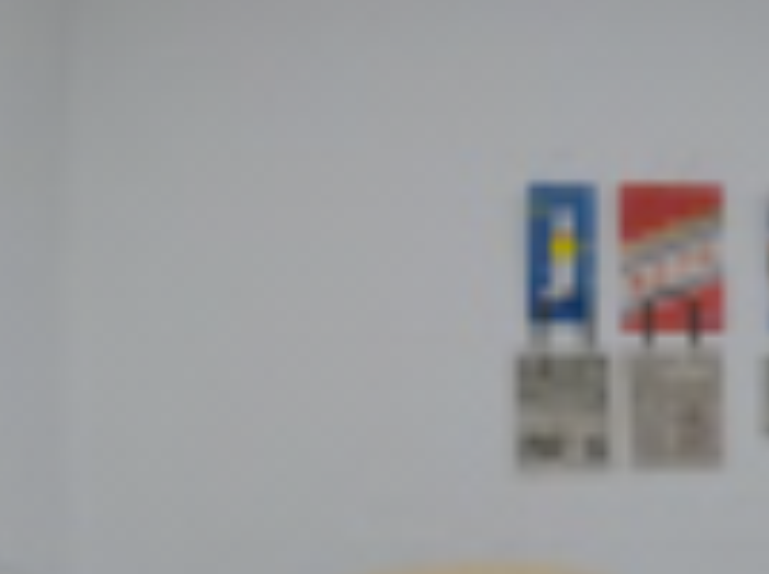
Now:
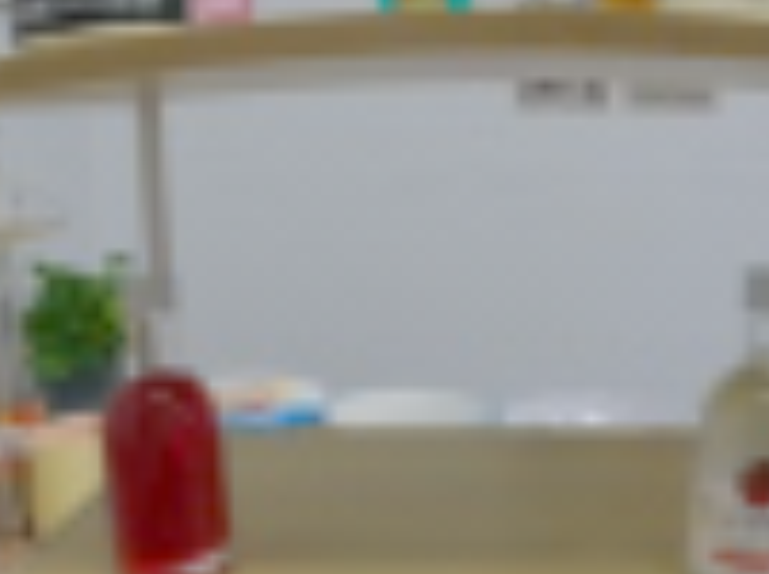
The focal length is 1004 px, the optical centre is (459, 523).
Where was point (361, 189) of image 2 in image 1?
[356, 553]
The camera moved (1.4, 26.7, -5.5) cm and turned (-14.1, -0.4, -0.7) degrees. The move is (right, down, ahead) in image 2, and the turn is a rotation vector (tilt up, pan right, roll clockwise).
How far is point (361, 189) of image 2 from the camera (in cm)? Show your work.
Match in image 1: (356, 553)
Lens distortion: too large to triangulate
Depth ≈ 201.8 cm
